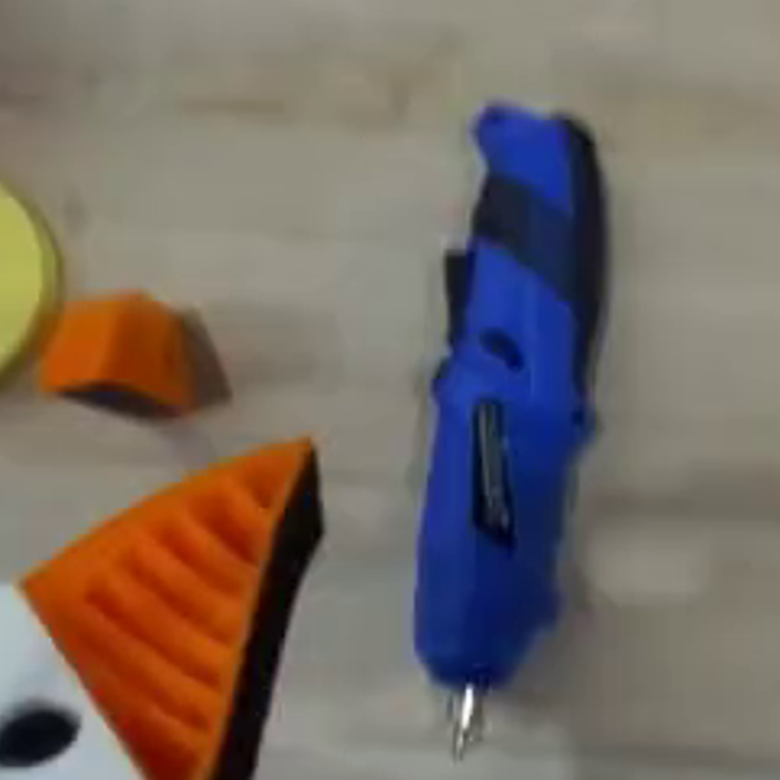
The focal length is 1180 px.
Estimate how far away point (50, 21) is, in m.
0.45
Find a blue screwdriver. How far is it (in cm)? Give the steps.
Location: (525, 276)
Edges: (487, 693), (540, 116)
Apparent span = sqrt((540 - 487)**2 + (693 - 116)**2) = 579 px
Real span ~ 19.7 cm
Distance from the camera = focal length * real span / apparent span = 1180 * 19.7 / 579 = 40.1 cm
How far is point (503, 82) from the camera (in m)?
0.45
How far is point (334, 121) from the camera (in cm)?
44.8
